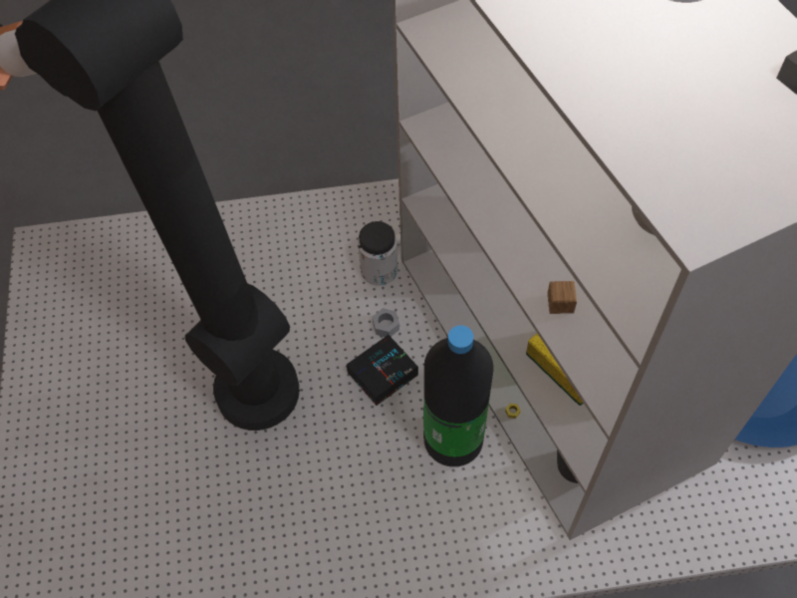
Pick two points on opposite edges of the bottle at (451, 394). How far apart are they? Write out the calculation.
Real span ≈ 8.3 cm
Edges: (424, 391), (488, 400)
Span in pixels = √((488 - 424)² + (400 - 391)²) = 65 px
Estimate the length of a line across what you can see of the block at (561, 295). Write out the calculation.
Real span ≈ 3.7 cm
Edges: (561, 281), (561, 313)
Span in pixels = 313 - 281 = 32 px
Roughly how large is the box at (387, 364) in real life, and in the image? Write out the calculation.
Real span ≈ 8.5 cm
Edges: (359, 386), (404, 353)
Span in pixels = √((404 - 359)² + (386 - 353)²) = 56 px
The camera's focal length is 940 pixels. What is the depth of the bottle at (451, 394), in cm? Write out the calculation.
Depth = focal length × real span / span in pixels = 940 × 8.3 / 65 = 120.0 cm
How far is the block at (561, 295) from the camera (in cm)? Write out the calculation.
Depth = focal length × real span / span in pixels = 940 × 3.7 / 32 = 108.7 cm
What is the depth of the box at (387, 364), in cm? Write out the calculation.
Depth = focal length × real span / span in pixels = 940 × 8.5 / 56 = 142.7 cm
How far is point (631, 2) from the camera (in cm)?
87.3
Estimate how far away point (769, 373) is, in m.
1.081
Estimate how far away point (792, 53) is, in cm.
79.9
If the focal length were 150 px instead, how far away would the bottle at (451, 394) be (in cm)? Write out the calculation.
Depth = focal length × real span / span in pixels = 150 × 8.3 / 65 = 19.2 cm
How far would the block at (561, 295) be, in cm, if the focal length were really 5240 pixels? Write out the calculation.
Depth = focal length × real span / span in pixels = 5240 × 3.7 / 32 = 605.9 cm
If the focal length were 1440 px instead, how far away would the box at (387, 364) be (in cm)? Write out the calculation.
Depth = focal length × real span / span in pixels = 1440 × 8.5 / 56 = 218.6 cm
